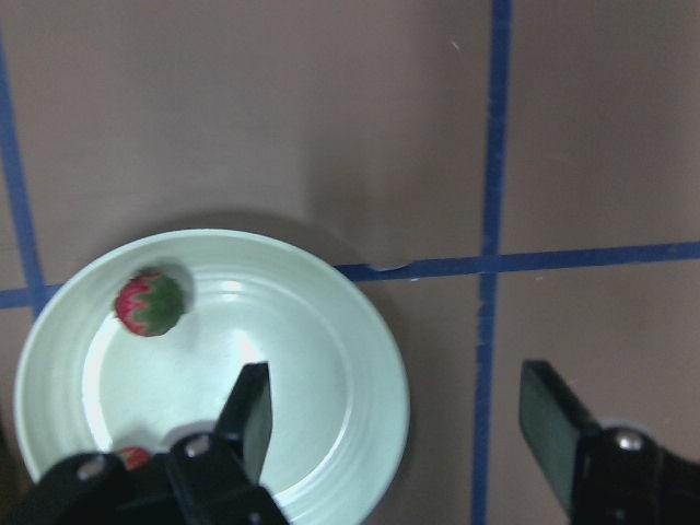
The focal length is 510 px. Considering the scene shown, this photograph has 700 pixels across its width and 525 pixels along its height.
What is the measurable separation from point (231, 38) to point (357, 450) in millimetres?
222

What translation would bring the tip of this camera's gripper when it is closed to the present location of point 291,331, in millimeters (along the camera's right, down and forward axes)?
(-47, -1, 111)

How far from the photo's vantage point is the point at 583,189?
266 millimetres

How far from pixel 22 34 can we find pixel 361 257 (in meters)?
0.191

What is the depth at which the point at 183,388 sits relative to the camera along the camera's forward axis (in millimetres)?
275

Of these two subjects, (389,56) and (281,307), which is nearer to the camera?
(389,56)

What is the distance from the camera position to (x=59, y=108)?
0.802ft

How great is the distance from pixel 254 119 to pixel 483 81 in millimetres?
114

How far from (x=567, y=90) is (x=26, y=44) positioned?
25.9 cm

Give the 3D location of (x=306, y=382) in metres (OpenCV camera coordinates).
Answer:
(-0.028, 0.066, 0.278)

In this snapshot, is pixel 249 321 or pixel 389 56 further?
pixel 249 321

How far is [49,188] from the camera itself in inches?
9.96

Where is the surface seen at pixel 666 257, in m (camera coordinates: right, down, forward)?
(0.167, -0.002, 0.277)

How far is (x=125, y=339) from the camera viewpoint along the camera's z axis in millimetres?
266

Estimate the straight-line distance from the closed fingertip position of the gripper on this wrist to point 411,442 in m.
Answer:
0.155

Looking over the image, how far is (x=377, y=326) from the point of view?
0.836 ft

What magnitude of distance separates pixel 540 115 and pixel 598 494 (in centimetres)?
21.2

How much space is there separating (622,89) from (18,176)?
0.303m

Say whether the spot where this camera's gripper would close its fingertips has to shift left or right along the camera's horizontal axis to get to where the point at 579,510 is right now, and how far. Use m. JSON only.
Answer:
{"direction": "right", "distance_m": 0.024}

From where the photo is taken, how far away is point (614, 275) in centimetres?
27.8

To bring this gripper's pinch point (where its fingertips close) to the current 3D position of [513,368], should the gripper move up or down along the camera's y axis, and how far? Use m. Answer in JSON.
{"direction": "down", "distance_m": 0.022}

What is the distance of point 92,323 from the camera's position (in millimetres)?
257

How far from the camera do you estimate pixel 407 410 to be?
0.878 feet

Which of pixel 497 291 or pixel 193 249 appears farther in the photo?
pixel 497 291

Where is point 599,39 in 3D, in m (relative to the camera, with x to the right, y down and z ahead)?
(0.117, -0.107, 0.248)
